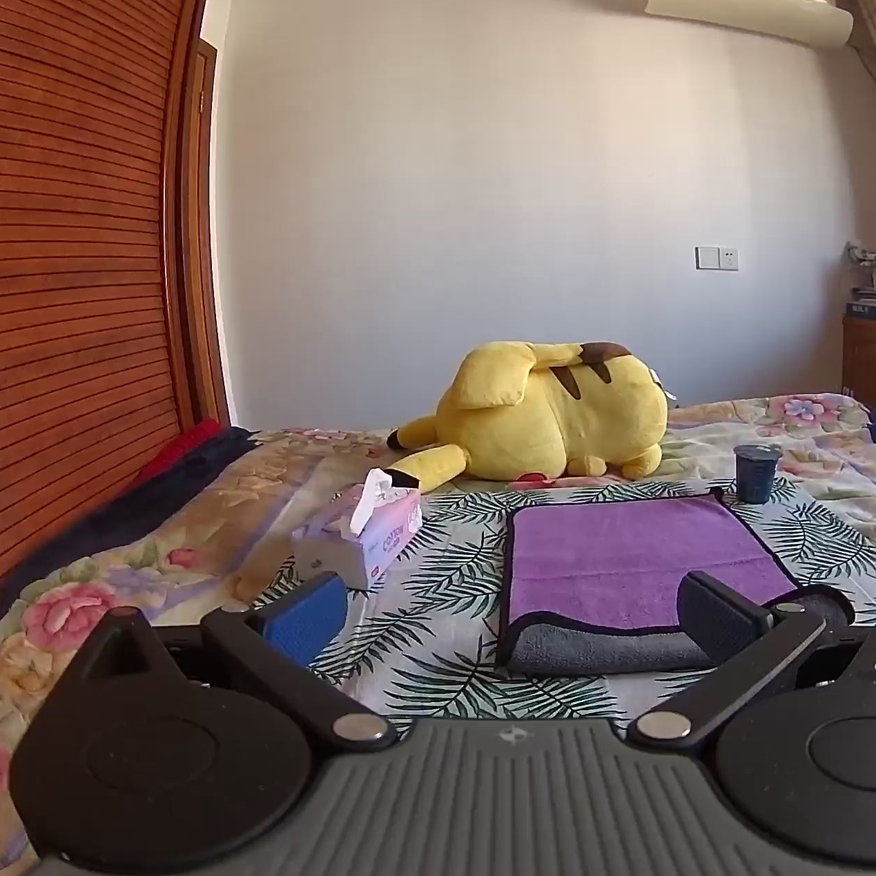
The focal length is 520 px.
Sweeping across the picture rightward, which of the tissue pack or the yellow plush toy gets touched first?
the tissue pack
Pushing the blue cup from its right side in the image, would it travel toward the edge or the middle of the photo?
the middle
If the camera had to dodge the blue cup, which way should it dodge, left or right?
left
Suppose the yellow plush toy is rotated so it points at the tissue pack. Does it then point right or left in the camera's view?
left
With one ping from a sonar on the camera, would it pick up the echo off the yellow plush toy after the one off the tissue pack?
yes
